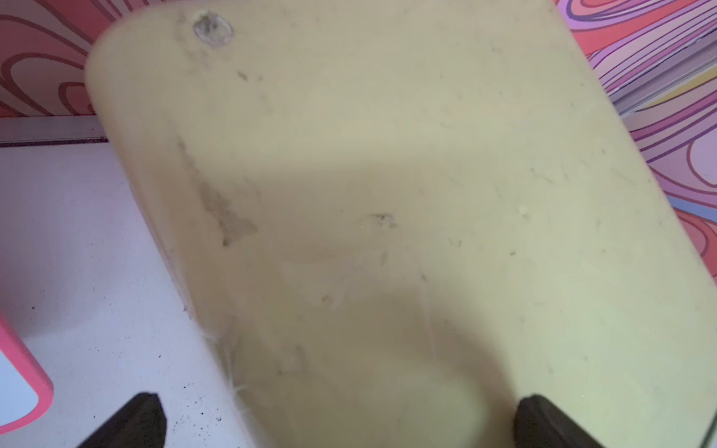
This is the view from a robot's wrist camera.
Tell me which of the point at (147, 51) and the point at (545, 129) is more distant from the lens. That would be the point at (545, 129).
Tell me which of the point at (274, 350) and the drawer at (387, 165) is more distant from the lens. That would be the drawer at (387, 165).
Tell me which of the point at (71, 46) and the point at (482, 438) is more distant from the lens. That would be the point at (71, 46).
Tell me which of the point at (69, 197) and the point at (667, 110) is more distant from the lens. That would be the point at (667, 110).
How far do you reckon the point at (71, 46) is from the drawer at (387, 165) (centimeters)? Somewhere around 27 centimetres.
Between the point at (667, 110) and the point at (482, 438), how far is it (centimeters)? They're about 68 centimetres apart.
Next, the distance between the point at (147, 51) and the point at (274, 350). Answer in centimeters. I get 8 centimetres.
